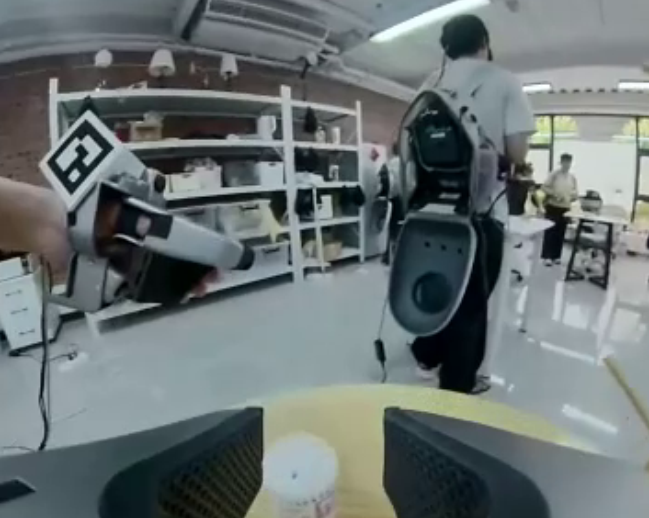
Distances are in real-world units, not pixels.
Prompt: I'd like to know the distance between the point at (157, 236) and the point at (146, 61). Reply in plain English.
Response: A string stretched from the point at (157, 236) to the point at (146, 61) would measure 3.27 metres.

Prompt: Compute the depth of the point at (157, 236) in camera coordinates. Reply in plain English.
Response: The point at (157, 236) appears at a camera distance of 0.19 metres.

Prompt: Under 5.3 metres from the camera, the point at (236, 283)? Reply YES or NO.
Response: YES

Prompt: Please tell me the depth of the point at (210, 160) as seen from the camera. Reply in plain English.
Response: Measured from the camera, the point at (210, 160) is 2.44 metres away.

Prompt: Camera distance of the point at (146, 61)? Reply in plain English.
Response: The point at (146, 61) has a depth from the camera of 2.20 metres.

